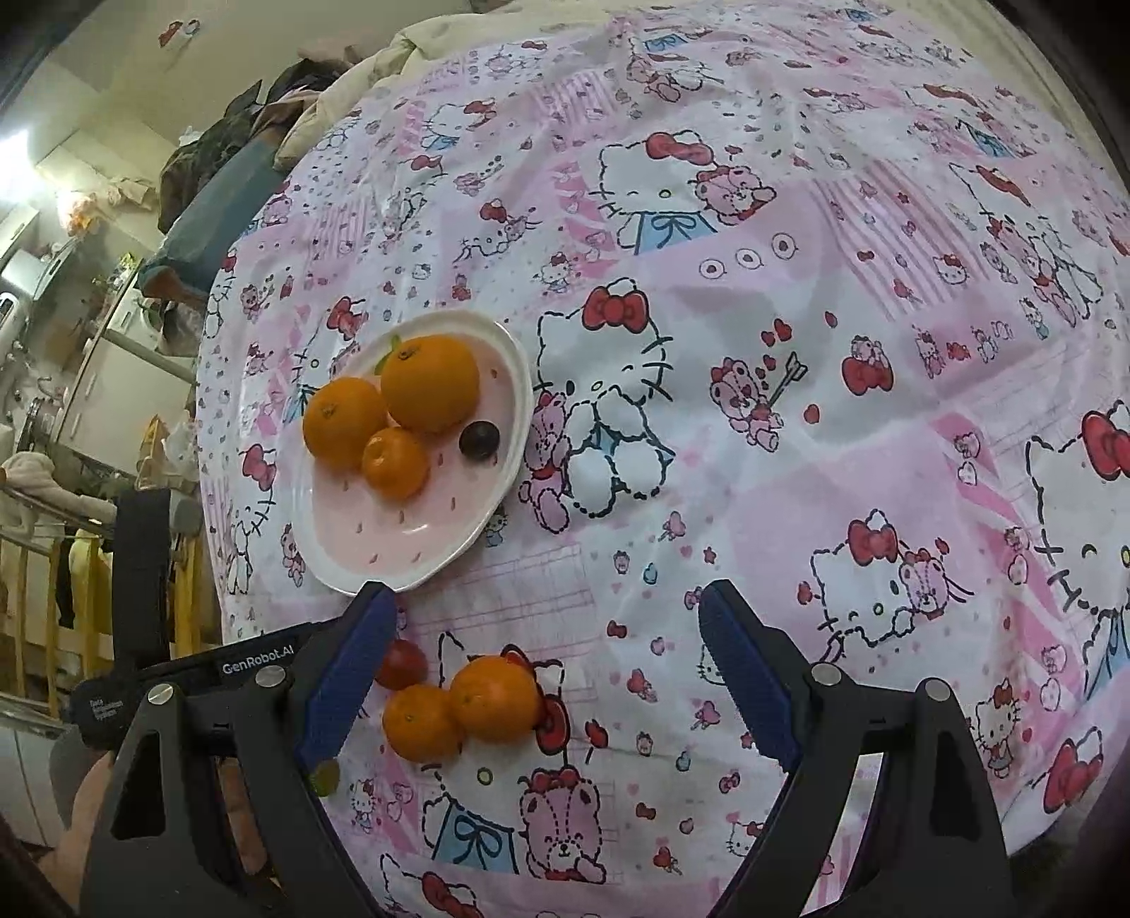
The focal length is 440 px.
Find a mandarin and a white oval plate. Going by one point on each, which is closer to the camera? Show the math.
Mandarin: pixel (429, 380), depth ≈ 23.8 cm
White oval plate: pixel (354, 537), depth ≈ 27.0 cm
Compare the depths: 23.8 < 27.0
Closer: mandarin
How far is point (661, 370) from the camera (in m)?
0.21
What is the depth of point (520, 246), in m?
0.30
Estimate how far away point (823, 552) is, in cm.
14.8
